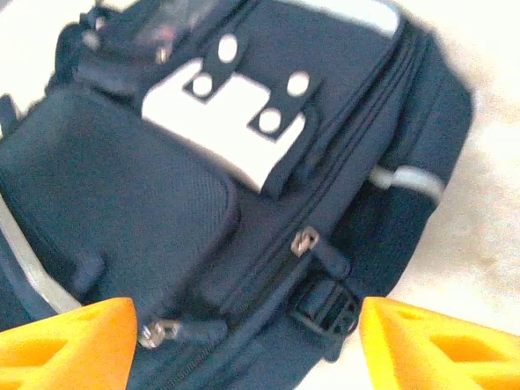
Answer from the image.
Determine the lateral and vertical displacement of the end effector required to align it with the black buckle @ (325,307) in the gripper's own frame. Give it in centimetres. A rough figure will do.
5 cm to the right; 8 cm down
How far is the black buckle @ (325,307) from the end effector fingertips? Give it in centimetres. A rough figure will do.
12 cm
